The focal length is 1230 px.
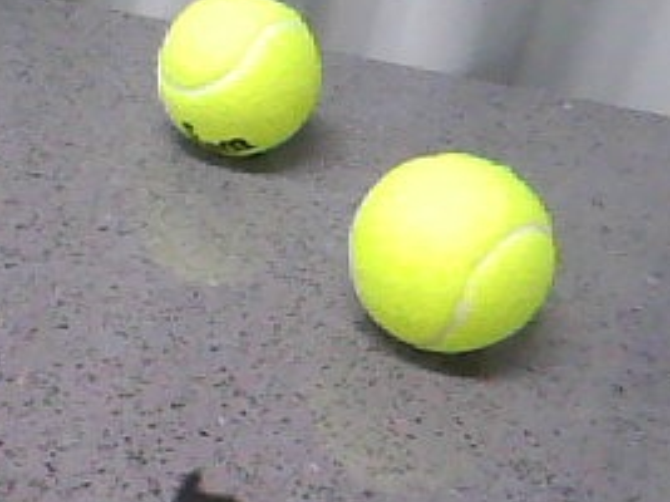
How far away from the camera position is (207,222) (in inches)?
18.65

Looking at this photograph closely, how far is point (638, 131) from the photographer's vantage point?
63.0cm

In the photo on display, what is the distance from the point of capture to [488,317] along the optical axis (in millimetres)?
409

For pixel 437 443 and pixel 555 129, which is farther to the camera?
pixel 555 129

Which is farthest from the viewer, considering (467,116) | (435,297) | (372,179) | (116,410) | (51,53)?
(467,116)

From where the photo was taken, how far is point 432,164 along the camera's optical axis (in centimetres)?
42.0

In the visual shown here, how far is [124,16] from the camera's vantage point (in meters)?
0.625

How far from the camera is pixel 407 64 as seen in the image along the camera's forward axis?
0.654 metres

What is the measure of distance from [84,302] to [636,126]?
0.330 metres

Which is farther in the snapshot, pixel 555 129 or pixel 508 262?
pixel 555 129

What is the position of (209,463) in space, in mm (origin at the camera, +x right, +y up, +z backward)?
(-37, -62, -361)

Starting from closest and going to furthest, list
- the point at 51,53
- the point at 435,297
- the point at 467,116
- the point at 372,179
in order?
the point at 435,297 < the point at 372,179 < the point at 51,53 < the point at 467,116

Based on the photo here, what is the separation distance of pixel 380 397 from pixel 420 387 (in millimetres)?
17

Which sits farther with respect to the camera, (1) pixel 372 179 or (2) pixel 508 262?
(1) pixel 372 179

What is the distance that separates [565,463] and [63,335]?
163 mm

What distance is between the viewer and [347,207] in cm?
50.7

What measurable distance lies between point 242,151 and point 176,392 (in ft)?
0.501

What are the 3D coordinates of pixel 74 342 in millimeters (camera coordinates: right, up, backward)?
(-84, -30, -393)

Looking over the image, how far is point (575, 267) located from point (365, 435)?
0.503 feet

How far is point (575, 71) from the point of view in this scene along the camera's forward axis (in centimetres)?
68.0

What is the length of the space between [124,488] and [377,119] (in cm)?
28.3

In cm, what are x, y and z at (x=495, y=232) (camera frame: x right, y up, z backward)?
(5.0, 0.6, -40.3)

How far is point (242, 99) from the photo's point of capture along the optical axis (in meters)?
0.488
